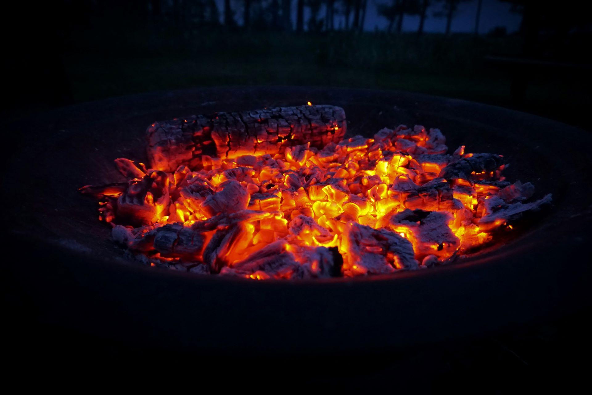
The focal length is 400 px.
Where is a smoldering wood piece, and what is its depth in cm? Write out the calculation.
Position in the image: (242, 133)
Opposite edges: (148, 147), (345, 121)
Span in pixels = sqrt((345 - 148)**2 + (147 - 121)**2) = 199 px
Actual span ~ 28.0 cm
Distance = focal length * actual span / span in pixels = 400 * 28.0 / 199 = 56.3 cm
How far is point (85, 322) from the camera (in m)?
0.23
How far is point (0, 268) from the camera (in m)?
0.25
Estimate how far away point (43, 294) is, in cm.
23.9
